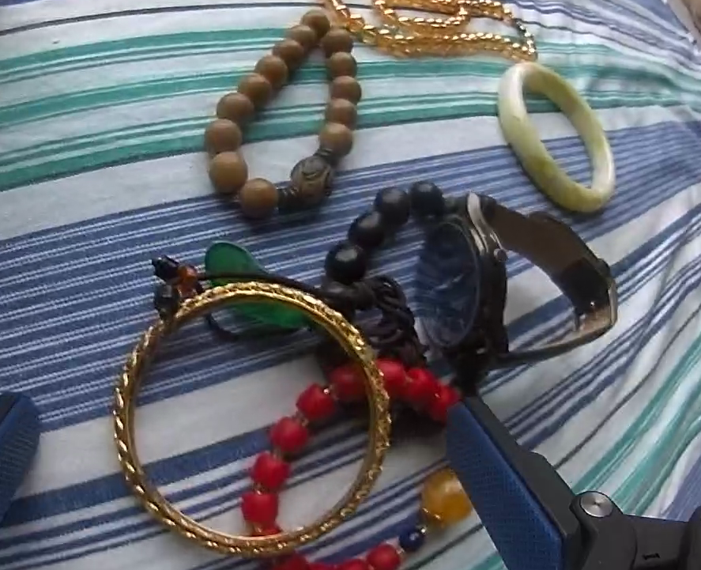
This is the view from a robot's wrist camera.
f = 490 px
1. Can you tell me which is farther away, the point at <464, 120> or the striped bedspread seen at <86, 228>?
The point at <464, 120>.
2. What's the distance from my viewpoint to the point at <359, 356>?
12.2cm.
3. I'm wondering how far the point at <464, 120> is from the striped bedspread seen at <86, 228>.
14.9cm.
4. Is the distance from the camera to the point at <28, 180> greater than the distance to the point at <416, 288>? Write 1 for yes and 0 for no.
0
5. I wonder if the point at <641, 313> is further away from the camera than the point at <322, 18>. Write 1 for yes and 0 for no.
1
